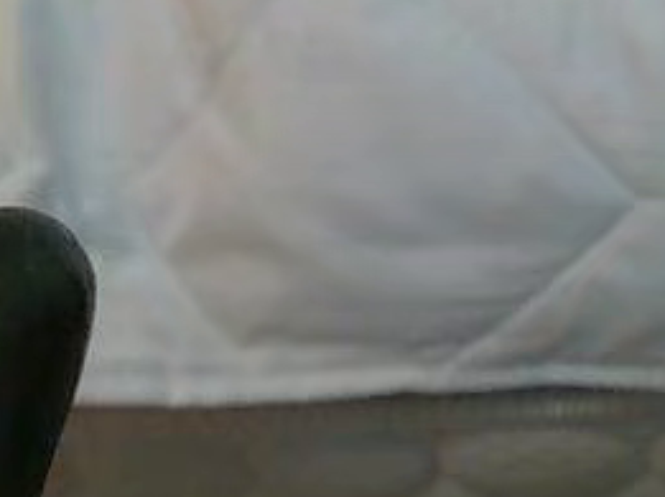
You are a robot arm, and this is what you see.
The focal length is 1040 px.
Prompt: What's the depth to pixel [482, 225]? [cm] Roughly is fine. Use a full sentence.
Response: Relative to the camera, pixel [482, 225] sits at a depth of 29cm.

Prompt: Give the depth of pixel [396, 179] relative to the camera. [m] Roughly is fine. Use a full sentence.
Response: Looking through the camera, pixel [396, 179] is about 0.29m away.

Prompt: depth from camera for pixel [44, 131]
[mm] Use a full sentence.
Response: The estimated depth of pixel [44, 131] from the camera is 317mm.

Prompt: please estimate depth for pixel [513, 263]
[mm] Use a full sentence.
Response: Pixel [513, 263] is at a depth of 289mm.

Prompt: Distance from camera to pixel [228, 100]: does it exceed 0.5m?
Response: No.

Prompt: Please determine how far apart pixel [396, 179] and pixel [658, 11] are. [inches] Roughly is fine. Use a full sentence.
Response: Taking depth into account, pixel [396, 179] and pixel [658, 11] are 3in apart.

